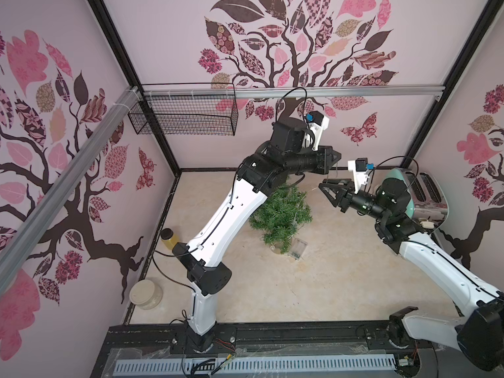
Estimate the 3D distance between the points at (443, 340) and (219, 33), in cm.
106.6
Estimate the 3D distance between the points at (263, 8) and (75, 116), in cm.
64.0
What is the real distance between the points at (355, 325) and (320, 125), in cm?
65.3
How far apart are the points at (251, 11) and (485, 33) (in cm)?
76.8
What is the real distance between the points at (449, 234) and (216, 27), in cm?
115.7
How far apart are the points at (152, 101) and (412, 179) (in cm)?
108.6
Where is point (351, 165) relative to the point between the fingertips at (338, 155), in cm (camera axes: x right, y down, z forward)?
3.1, 2.8, -1.4
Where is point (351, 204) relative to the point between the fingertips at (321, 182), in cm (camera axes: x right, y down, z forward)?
7.5, 6.2, -5.0
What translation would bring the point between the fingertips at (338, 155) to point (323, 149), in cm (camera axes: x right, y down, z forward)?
-5.7, 0.0, -9.5
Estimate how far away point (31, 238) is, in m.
0.506
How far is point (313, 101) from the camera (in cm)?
101.1
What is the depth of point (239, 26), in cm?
78.8
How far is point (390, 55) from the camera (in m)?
0.869
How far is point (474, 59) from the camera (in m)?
0.828
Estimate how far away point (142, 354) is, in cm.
72.7
